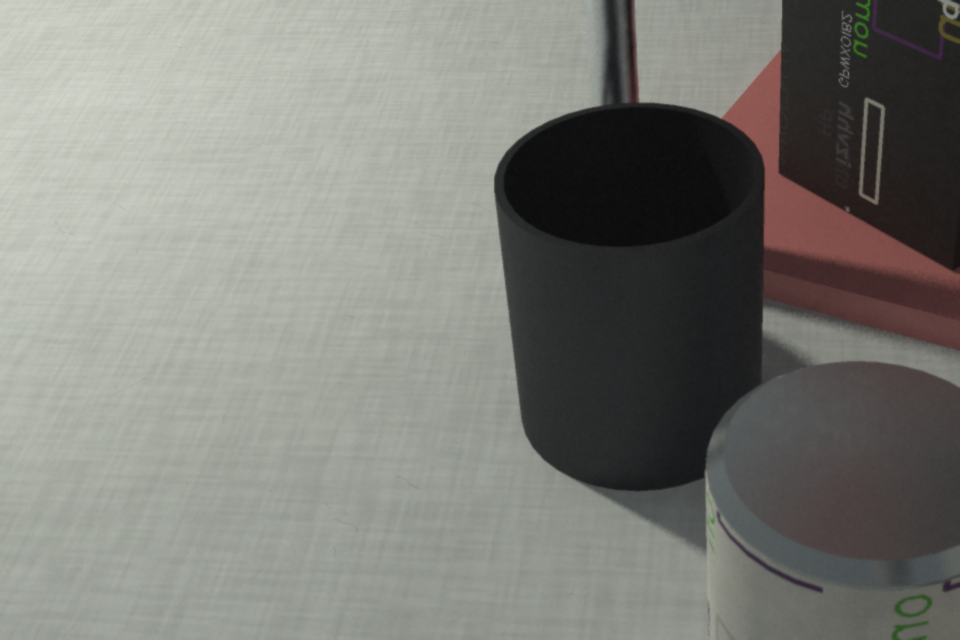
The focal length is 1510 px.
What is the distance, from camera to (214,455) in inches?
21.13

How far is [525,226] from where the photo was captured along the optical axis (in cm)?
45.6

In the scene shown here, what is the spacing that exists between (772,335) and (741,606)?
215 millimetres

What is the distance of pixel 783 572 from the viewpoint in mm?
334

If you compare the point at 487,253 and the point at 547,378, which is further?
the point at 487,253

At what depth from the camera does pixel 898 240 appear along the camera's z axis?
569 millimetres

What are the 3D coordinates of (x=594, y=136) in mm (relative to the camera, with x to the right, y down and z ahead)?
(39, -62, 509)

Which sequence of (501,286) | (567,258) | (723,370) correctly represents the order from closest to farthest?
(567,258)
(723,370)
(501,286)

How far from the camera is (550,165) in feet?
1.66

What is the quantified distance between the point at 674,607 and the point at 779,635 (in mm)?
115

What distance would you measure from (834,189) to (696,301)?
0.16 m

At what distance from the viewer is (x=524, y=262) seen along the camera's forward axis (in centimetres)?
46.3

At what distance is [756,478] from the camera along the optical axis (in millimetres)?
348

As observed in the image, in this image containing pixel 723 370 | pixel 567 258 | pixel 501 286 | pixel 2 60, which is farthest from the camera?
pixel 2 60

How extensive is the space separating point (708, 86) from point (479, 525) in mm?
286

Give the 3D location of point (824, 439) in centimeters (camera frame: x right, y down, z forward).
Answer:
(8.1, 2.8, 35.5)

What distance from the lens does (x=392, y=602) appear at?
1.558 ft

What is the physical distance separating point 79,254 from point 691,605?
31.9 centimetres

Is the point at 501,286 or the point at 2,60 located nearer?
the point at 501,286

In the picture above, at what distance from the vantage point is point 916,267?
1.825 ft

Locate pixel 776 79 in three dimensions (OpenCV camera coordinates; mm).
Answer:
(131, -107, 670)

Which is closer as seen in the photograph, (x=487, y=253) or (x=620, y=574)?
(x=620, y=574)

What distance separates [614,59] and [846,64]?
0.09m
